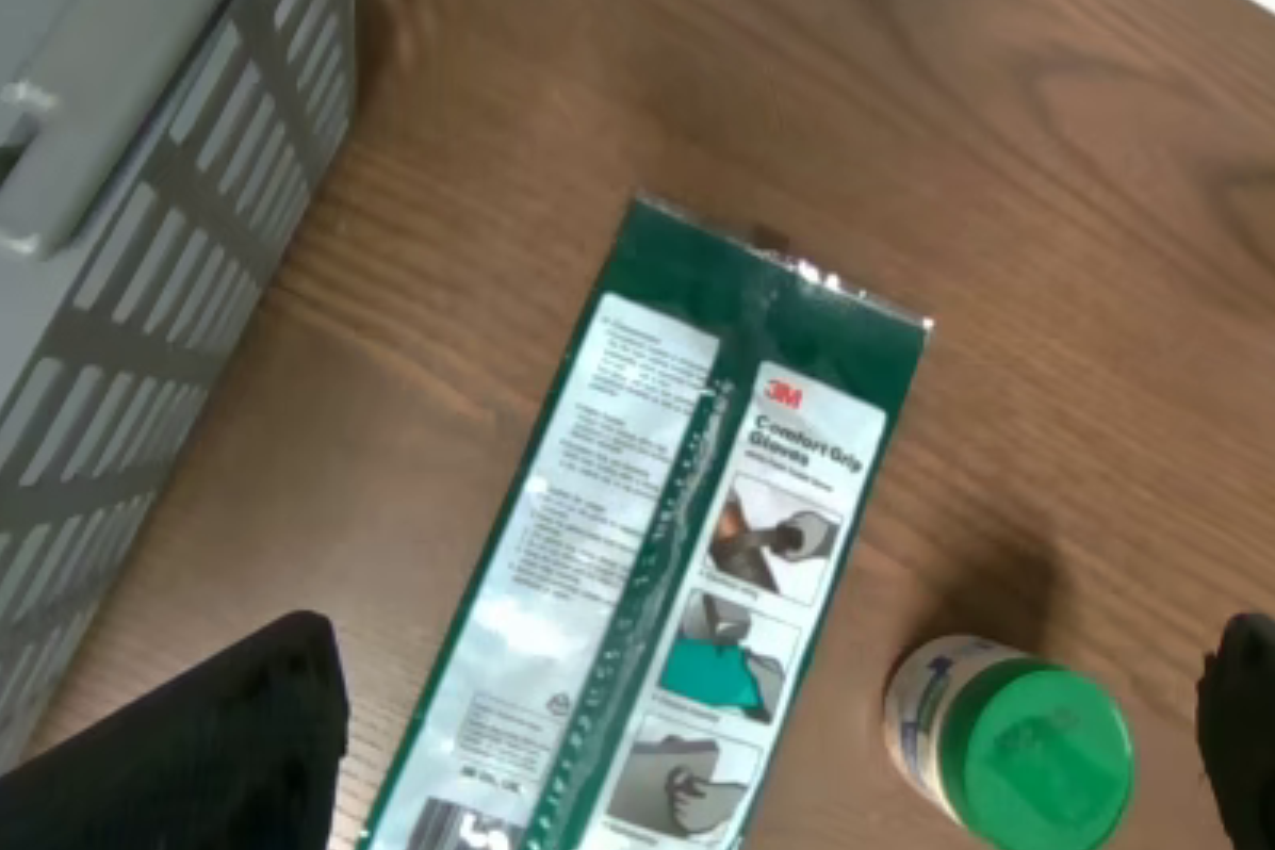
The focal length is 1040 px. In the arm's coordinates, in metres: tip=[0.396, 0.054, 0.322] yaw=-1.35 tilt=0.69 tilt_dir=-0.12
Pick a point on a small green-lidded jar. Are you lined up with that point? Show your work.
Small green-lidded jar: pixel (1008, 742)
Going straight down, the gripper lands at: (540, 540)
Offset right in the image ≈ 0.157 m
Offset up in the image ≈ -0.066 m
Image right, in the arm's axes = (cos(yaw), sin(yaw)) = (cos(-1.35), sin(-1.35)) = (0.219, -0.976)
Image up, in the arm's axes = (-sin(yaw), cos(yaw)) = (0.976, 0.219)
Move = offset right · image right + offset up · image up = 0.157 · (0.219, -0.976) + (-0.066) · (0.976, 0.219) = (-0.030, -0.168) m
New position = tip + move = (0.396, 0.054) + (-0.030, -0.168) = (0.366, -0.114) m
Length of the move = √((-0.030)² + (-0.168)²) = 0.171 m
Lined up (within 0.02 m)? 0.171 ≥ 0.02, so no
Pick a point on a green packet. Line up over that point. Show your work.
Green packet: pixel (611, 688)
Going straight down, the gripper lands at: (540, 540)
Offset right in the image ≈ 0.029 m
Offset up in the image ≈ -0.055 m
Image right, in the arm's axes = (cos(yaw), sin(yaw)) = (cos(-1.35), sin(-1.35)) = (0.219, -0.976)
Image up, in the arm's axes = (-sin(yaw), cos(yaw)) = (0.976, 0.219)
Move = offset right · image right + offset up · image up = 0.029 · (0.219, -0.976) + (-0.055) · (0.976, 0.219) = (-0.047, -0.040) m
New position = tip + move = (0.396, 0.054) + (-0.047, -0.040) = (0.349, 0.014) m
Length of the move = √((-0.047)² + (-0.040)²) = 0.062 m
Lined up to begin with (within 0.02 m)? 0.062 ≥ 0.02, so no
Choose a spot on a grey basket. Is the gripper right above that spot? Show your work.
Grey basket: pixel (49, 65)
Going straight down, the gripper lands at: (540, 540)
Offset right in the image ≈ -0.084 m
Offset up in the image ≈ 0.071 m
Image right, in the arm's axes = (cos(yaw), sin(yaw)) = (cos(-1.35), sin(-1.35)) = (0.219, -0.976)
Image up, in the arm's axes = (-sin(yaw), cos(yaw)) = (0.976, 0.219)
Move = offset right · image right + offset up · image up = -0.084 · (0.219, -0.976) + 0.071 · (0.976, 0.219) = (0.051, 0.098) m
New position = tip + move = (0.396, 0.054) + (0.051, 0.098) = (0.447, 0.152) m
Length of the move = √(0.051² + 0.098²) = 0.110 m
Lined up (within 0.02 m)? 0.110 ≥ 0.02, so no
